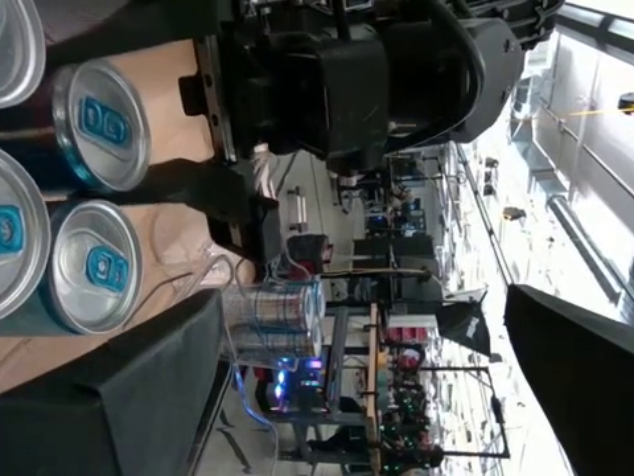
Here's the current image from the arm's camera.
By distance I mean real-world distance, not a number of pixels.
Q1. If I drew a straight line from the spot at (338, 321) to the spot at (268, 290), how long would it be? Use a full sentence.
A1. The distance from the spot at (338, 321) to the spot at (268, 290) is 301.9 cm.

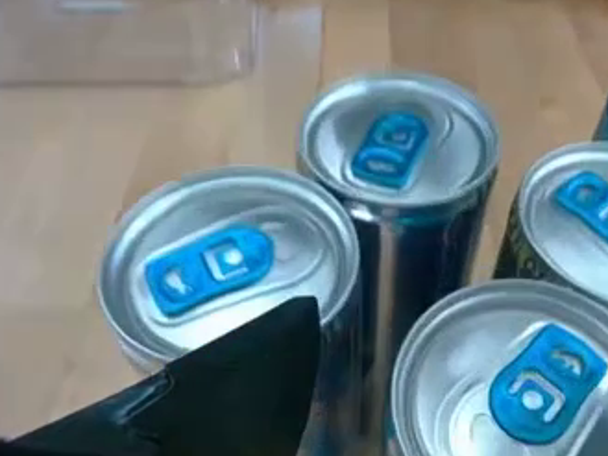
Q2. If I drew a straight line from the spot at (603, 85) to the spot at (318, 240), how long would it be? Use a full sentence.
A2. The distance from the spot at (603, 85) to the spot at (318, 240) is 32.9 cm.

